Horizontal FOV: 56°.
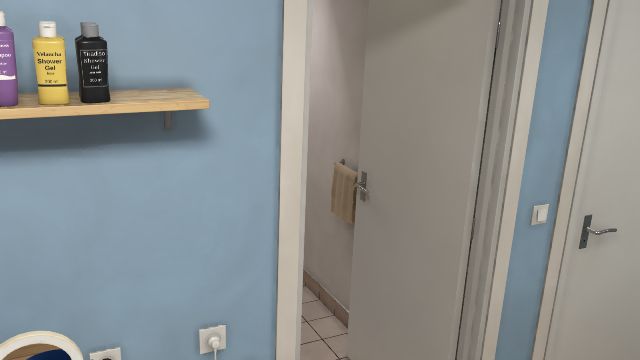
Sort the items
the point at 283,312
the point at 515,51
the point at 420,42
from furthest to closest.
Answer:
1. the point at 420,42
2. the point at 515,51
3. the point at 283,312

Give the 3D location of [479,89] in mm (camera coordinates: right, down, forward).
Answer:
(578, -328, 2185)

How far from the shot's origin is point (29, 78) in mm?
1411

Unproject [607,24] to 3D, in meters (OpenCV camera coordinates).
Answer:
(1.041, -0.563, 2.185)

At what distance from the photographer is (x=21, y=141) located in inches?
56.80

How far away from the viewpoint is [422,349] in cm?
267.5

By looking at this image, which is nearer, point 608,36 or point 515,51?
point 515,51

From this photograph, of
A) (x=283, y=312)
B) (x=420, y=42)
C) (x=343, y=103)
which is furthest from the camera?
(x=343, y=103)

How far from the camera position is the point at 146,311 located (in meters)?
1.720

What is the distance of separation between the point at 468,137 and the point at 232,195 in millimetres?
988

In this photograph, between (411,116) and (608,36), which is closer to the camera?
(608,36)

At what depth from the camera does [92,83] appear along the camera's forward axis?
1325 millimetres

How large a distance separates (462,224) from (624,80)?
33.02 inches

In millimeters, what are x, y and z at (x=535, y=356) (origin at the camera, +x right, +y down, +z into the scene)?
(923, 756, 2586)

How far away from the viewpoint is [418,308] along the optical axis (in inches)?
105.00

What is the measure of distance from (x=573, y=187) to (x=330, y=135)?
1.527 meters

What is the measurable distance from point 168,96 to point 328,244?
2378 mm

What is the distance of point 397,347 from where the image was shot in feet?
9.352

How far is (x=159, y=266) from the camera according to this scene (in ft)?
5.568

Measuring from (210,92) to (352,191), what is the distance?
1686 mm

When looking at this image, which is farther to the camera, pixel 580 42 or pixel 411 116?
pixel 411 116

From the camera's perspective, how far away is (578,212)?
2.427m

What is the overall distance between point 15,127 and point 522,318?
6.593 ft
